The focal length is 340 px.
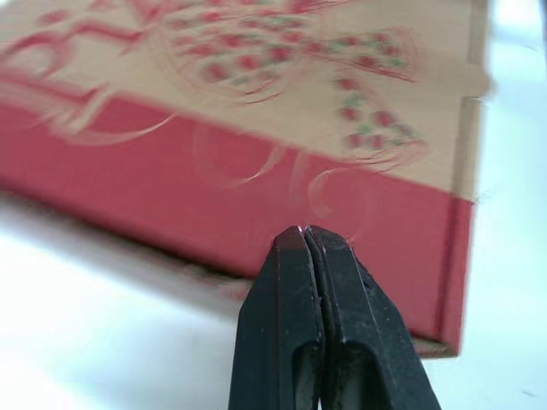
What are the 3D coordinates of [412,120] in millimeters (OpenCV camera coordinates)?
(53, -33, 128)

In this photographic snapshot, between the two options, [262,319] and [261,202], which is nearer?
[262,319]

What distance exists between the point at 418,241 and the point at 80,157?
0.376 ft

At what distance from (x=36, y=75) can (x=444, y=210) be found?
0.162 meters

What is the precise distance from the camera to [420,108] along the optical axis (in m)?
0.131

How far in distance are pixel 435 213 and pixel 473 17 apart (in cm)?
11.7

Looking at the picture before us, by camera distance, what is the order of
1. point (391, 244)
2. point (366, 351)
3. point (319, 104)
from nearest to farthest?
point (366, 351), point (391, 244), point (319, 104)

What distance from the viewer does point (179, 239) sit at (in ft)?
0.328

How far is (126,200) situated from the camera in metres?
0.106

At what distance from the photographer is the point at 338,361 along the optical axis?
5.8 centimetres

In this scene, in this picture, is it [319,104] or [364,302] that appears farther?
[319,104]

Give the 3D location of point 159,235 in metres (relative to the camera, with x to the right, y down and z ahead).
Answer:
(-0.034, 0.009, 0.101)

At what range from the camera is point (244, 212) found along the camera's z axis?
0.106m

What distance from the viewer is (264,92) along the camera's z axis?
13.1 centimetres

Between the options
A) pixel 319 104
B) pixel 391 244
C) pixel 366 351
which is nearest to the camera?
pixel 366 351

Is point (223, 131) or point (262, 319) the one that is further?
point (223, 131)

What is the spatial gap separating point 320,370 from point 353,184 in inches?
2.64

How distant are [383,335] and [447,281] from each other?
0.048m

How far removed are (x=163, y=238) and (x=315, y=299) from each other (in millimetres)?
55

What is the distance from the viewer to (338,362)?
0.058m

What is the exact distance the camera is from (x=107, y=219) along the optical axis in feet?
0.338

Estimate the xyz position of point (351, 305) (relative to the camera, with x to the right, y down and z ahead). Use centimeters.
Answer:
(1.5, 1.9, 6.3)

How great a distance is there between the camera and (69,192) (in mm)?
107
